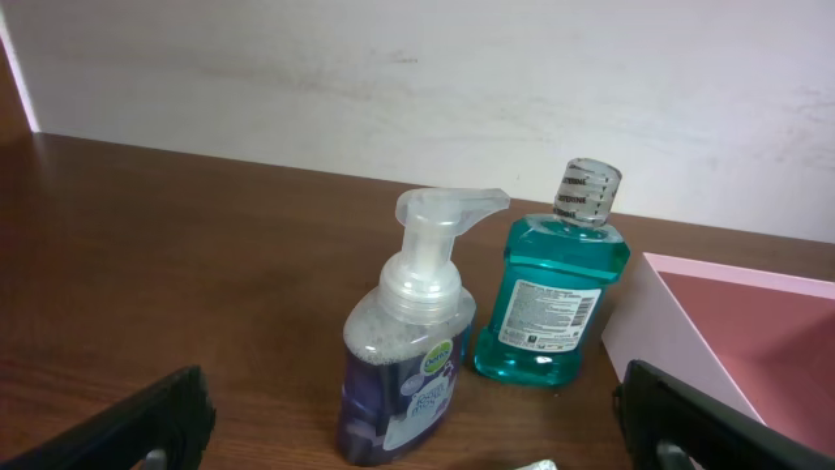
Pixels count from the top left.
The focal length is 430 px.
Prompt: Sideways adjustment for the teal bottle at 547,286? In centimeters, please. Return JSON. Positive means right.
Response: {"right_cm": 8.3}

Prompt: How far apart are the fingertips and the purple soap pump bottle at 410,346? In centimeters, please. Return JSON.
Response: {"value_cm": 11.2}

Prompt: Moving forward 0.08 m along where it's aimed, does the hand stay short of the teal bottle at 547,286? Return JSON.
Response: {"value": true}

